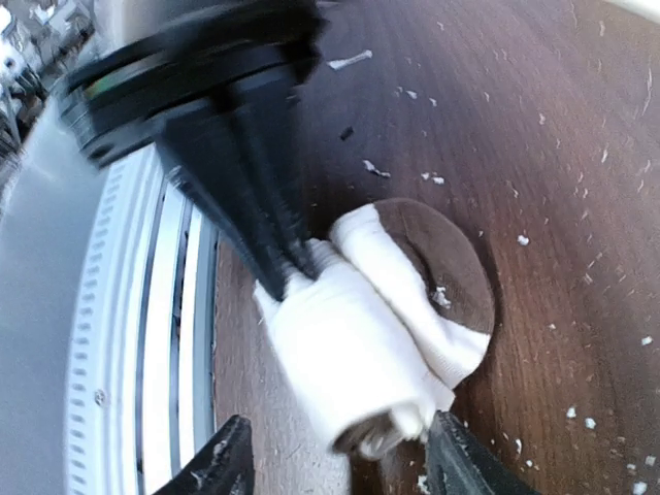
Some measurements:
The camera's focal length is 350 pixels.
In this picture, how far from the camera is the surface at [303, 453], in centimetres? 13.3 cm.
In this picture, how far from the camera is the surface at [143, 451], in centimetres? 15.4 cm.
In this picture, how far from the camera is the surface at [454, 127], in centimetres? 18.0 cm.
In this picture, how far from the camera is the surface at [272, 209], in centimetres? 11.9 cm.
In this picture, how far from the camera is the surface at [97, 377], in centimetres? 18.2 cm.
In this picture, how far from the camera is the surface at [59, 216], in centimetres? 29.3 cm.
